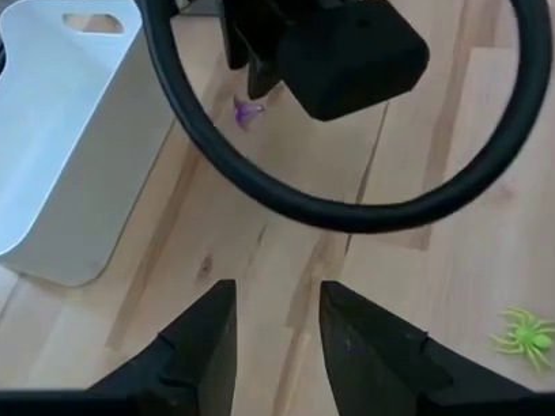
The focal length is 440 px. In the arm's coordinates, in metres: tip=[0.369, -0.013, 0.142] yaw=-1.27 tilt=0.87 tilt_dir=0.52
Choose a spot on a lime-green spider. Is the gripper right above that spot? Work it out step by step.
Lime-green spider: pixel (527, 340)
Going straight down, the gripper lands at: (328, 386)
Error right in the image ≈ 0.100 m
Error up in the image ≈ 0.017 m
Image right, in the arm's axes = (cos(yaw), sin(yaw)) = (cos(-1.27), sin(-1.27)) = (0.296, -0.955)
Image up, in the arm's axes = (-sin(yaw), cos(yaw)) = (0.955, 0.296)
Move = error right × image right + error up × image up = 0.100 × (0.296, -0.955) + 0.017 × (0.955, 0.296) = (0.046, -0.090) m
New position = tip + move = (0.369, -0.013) + (0.046, -0.090) = (0.415, -0.103) m
Length of the move = √(0.046² + (-0.090)²) = 0.101 m
Lined up (within 0.02 m)? 0.101 ≥ 0.02, so no
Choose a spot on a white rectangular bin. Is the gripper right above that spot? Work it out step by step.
White rectangular bin: pixel (25, 200)
Going straight down, the gripper lands at: (328, 386)
Error right in the image ≈ -0.225 m
Error up in the image ≈ 0.148 m
Image right, in the arm's axes = (cos(yaw), sin(yaw)) = (cos(-1.27), sin(-1.27)) = (0.296, -0.955)
Image up, in the arm's axes = (-sin(yaw), cos(yaw)) = (0.955, 0.296)
Move = error right × image right + error up × image up = -0.225 × (0.296, -0.955) + 0.148 × (0.955, 0.296) = (0.075, 0.259) m
New position = tip + move = (0.369, -0.013) + (0.075, 0.259) = (0.444, 0.246) m
Length of the move = √(0.075² + 0.259²) = 0.270 m
Lined up (within 0.02 m)? 0.270 ≥ 0.02, so no
